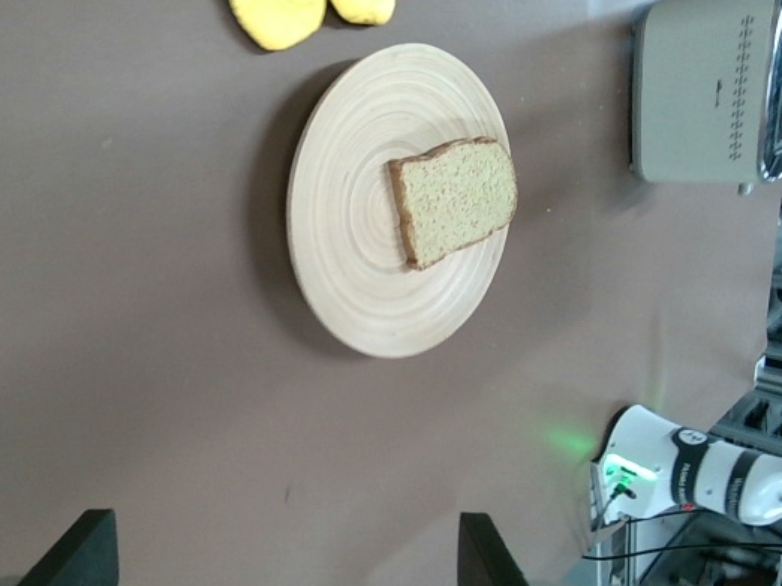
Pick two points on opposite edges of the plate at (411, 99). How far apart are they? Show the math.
Actual size ≈ 29.6 cm
Edge pixels: (395, 357), (400, 45)
Apparent size = √((400 − 395)² + (357 − 45)²) = 312 px
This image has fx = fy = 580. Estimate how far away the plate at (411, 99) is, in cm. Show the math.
Distance = focal length × actual size ÷ apparent size = 580 × 29.6 ÷ 312 = 55.0 cm
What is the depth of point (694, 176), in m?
0.810
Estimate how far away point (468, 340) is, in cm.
73.2
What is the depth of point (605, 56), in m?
0.790
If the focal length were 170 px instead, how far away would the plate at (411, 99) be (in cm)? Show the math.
Distance = focal length × actual size ÷ apparent size = 170 × 29.6 ÷ 312 = 16.1 cm
